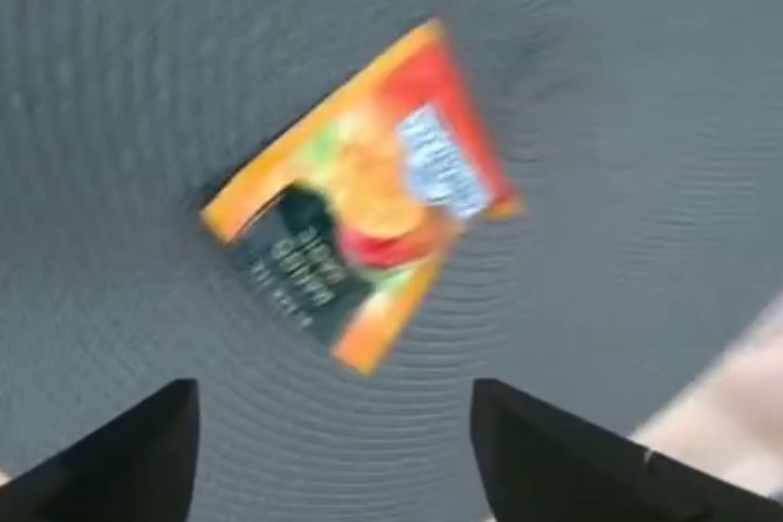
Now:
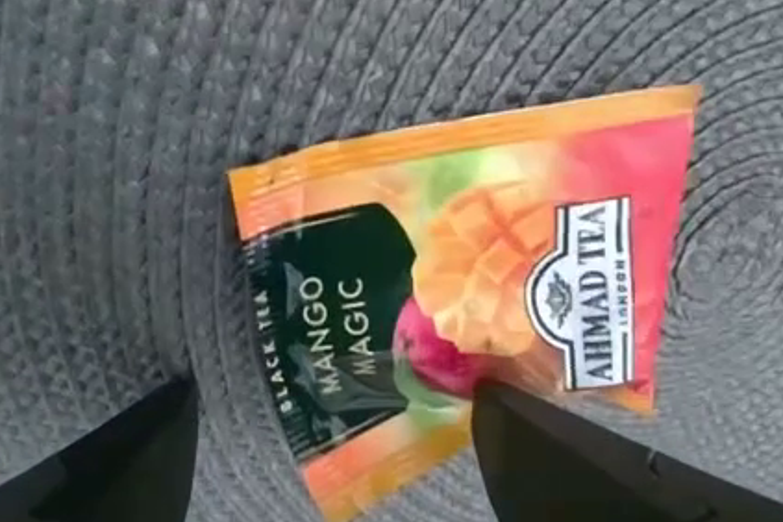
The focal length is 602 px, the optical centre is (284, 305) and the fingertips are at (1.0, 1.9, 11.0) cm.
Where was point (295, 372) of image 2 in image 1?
[300, 300]
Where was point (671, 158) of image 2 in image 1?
[445, 67]
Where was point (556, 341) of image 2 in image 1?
[437, 202]
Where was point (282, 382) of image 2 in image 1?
[296, 309]
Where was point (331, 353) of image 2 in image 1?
[315, 277]
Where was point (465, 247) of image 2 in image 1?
[355, 178]
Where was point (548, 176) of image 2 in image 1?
[376, 114]
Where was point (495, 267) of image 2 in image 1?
[378, 180]
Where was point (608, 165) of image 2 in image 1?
[407, 89]
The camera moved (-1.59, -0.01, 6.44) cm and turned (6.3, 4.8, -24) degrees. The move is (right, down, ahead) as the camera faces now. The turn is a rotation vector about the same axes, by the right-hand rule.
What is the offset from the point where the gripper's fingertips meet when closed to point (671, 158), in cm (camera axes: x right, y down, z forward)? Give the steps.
In image 1: (445, 67)
Lens distortion: small
With the camera's turn undone = (445, 67) rotated by (-6.3, -4.8, 24) degrees = (454, 214)
Disparity in x = 454 − 671 = -217 px
Pixels from centre = 454 − 284 = 170 px
Depth = (focal length × move right − pixels from centre × move ahead) / disparity = (602 × (-1.59) − 170 × 6.44) / (-217) = (-957.18 − 1094.8) / (-217) = -2051.98 / (-217) = 9.5 cm
Right of the camera = (x − centre x) × depth / focal length = (671 − 284) × 9.5 / 602 = 6.1 cm
Down from the camera = (y − centre y) × depth / focal length = (158 − 305) × 9.5 / 602 = -2.3 cm
From the fingertips = (right, down, depth) − fingertips = (6.1, -2.3, 9.5) − (1.0, 1.9, 11.0) = (5.1, -4.2, -1.5) cm
If I closed now, would that point be between the fingertips? no
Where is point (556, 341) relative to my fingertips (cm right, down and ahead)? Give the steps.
In image 1: (437, 202)
Lens distortion: small
With the camera's turn undone = (437, 202) rotated by (-6.3, -4.8, 24) degrees = (399, 327)
Disparity in x = 399 − 556 = -157 px
Pixels from centre = 399 − 284 = 115 px
Depth = (focal length × move right − pixels from centre × move ahead) / disparity = (602 × (-1.59) − 115 × 6.44) / (-157) = (-957.18 − 740.6) / (-157) = -1697.78 / (-157) = 10.8 cm
Right of the camera = (x − centre x) × depth / focal length = (556 − 284) × 10.8 / 602 = 4.9 cm
Down from the camera = (y − centre y) × depth / focal length = (341 − 305) × 10.8 / 602 = 0.6 cm
From the fingertips = (right, down, depth) − fingertips = (4.9, 0.6, 10.8) − (1.0, 1.9, 11.0) = (3.9, -1.3, -0.2) cm
If I closed now, would that point be between the fingertips? maybe
